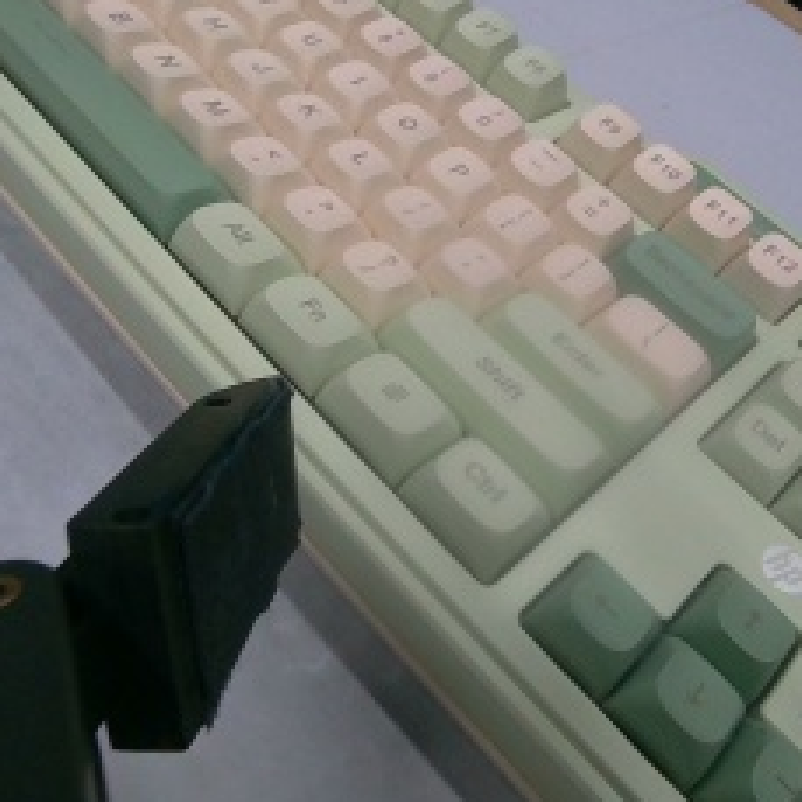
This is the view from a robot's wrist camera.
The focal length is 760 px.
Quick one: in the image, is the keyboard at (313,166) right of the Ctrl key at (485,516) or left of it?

left

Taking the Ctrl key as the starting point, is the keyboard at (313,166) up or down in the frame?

up

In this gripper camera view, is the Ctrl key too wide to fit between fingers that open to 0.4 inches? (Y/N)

Y

